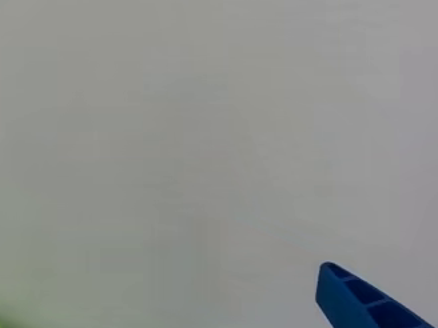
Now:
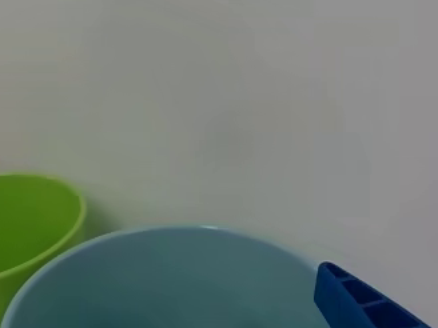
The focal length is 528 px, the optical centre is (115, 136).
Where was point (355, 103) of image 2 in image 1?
[376, 225]
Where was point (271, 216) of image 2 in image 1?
out of view
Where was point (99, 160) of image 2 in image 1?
[26, 281]
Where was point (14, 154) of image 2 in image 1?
out of view
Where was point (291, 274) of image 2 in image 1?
out of view
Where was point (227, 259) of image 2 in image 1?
out of view
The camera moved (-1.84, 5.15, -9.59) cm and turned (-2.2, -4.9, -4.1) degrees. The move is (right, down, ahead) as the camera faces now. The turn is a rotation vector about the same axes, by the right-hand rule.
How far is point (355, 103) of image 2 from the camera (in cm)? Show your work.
Match in image 1: (376, 225)
Lens distortion: small
Corrected for the turn = (376, 225) rotated by (2.2, 4.9, 4.1) degrees = (426, 229)
Disparity in y = 229 − 103 = 126 px
Pixels from centre = 229 − 136 = 93 px
Depth = (focal length × move down − pixels from centre × move ahead) ÷ disparity = (528 × 5.15 − 93 × (-9.59)) ÷ 126 = (2719.2 − (-891.87)) ÷ 126 = 3611.07 ÷ 126 = 28.7 cm
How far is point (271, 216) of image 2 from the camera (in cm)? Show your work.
Match in image 1: out of view, so can't triangulate
Depth ≈ 33.6 cm
